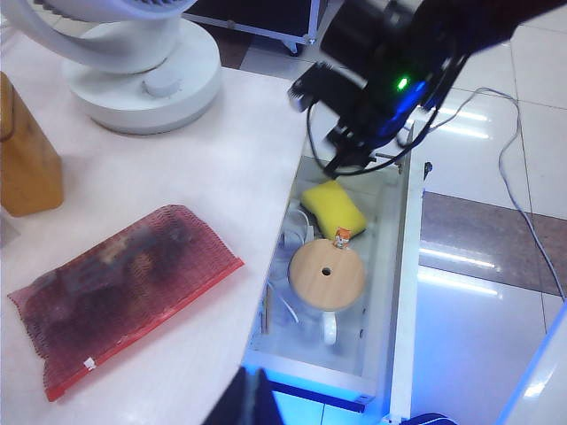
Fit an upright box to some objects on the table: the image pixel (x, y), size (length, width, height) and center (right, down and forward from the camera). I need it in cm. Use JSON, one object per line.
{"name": "red mesh zipper pouch", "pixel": [86, 310], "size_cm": [19.8, 10.8, 3.8], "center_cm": [-15.3, 7.4, 40.7]}

